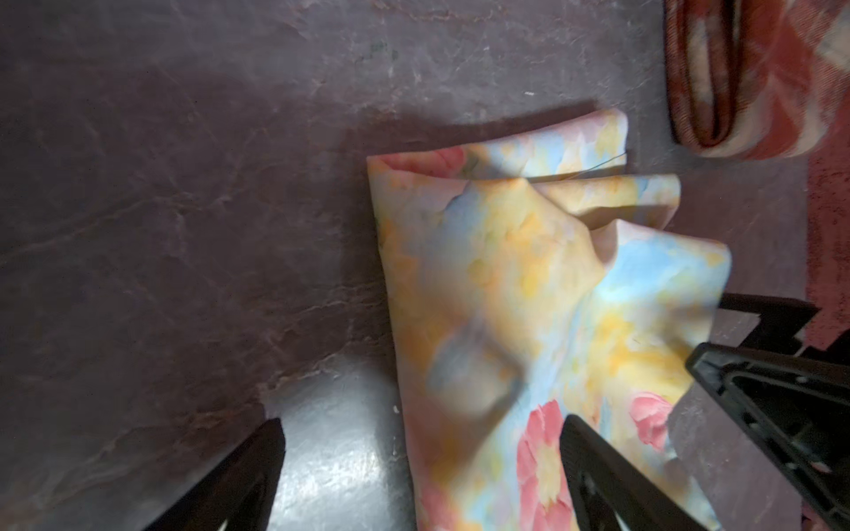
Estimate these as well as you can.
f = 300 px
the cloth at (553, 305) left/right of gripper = right
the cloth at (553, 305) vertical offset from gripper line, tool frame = up 1.1 inches
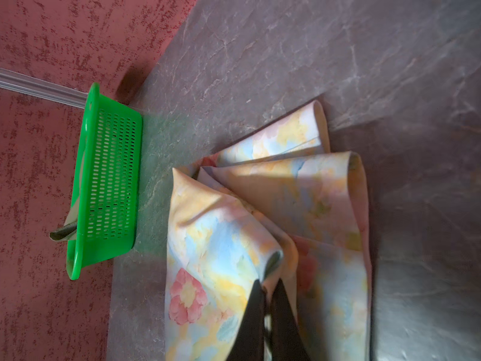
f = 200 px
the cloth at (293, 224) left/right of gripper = right
